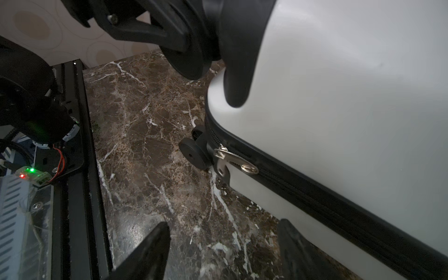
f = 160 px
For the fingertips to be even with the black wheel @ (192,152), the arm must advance 136 millimetres.
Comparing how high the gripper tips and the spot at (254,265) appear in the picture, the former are higher.
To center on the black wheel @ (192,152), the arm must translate left.
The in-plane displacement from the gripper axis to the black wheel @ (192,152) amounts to 48 millimetres to the left and 32 millimetres down.
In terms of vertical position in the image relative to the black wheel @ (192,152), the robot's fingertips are further down.
